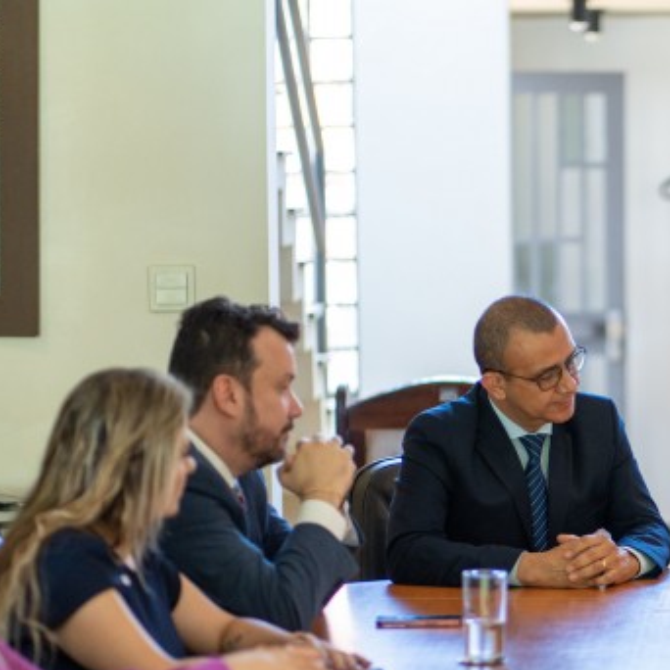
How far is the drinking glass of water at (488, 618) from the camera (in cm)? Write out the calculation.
Endpoints: (485, 569), (485, 666)
Physical span: about 13.9 cm
Span in the image = 666 - 569 = 97 px
Focal length: about 2170 px
Distance from the camera = focal length * physical span / span in the image = 2170 * 13.9 / 97 = 311.0 cm
